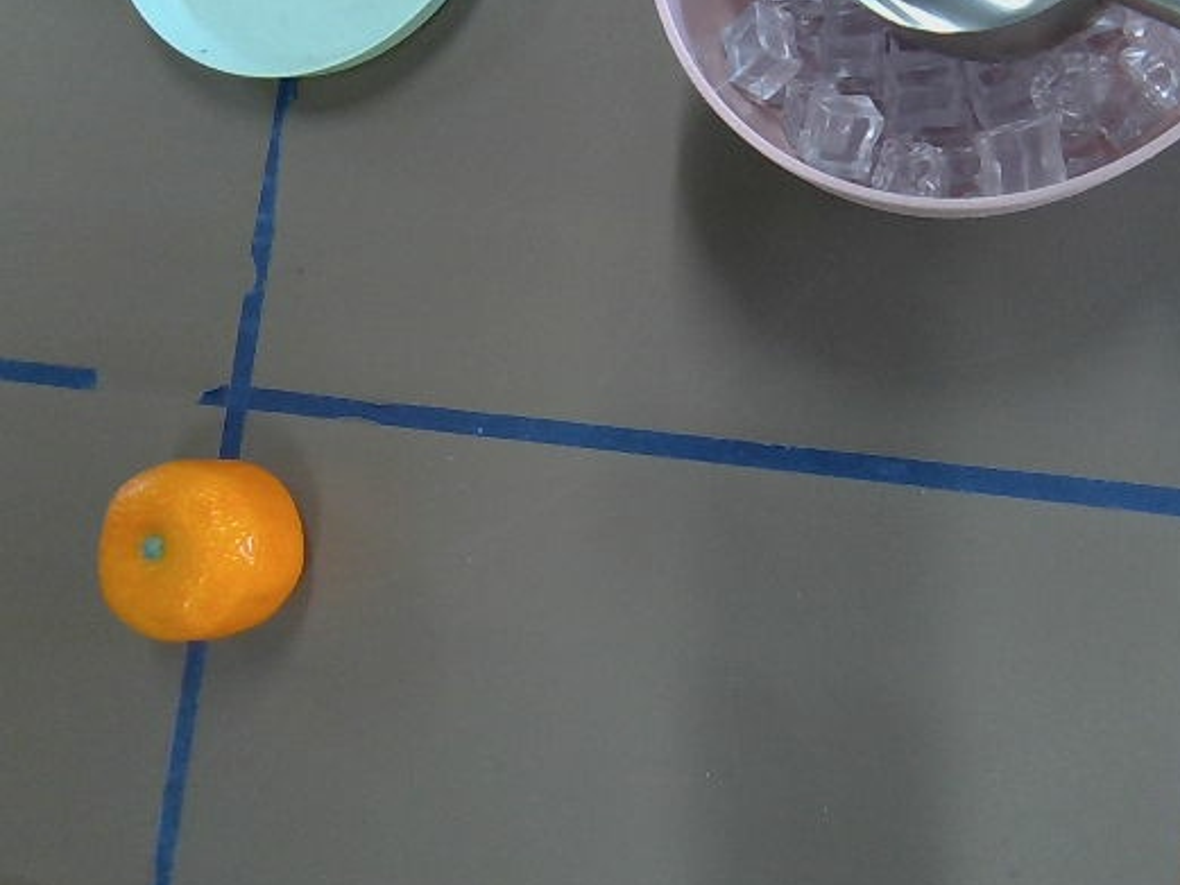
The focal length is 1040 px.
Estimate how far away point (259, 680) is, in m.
0.439
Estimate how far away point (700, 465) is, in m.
0.413
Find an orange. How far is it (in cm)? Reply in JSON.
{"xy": [198, 535], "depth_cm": 39.4}
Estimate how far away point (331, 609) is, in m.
0.436
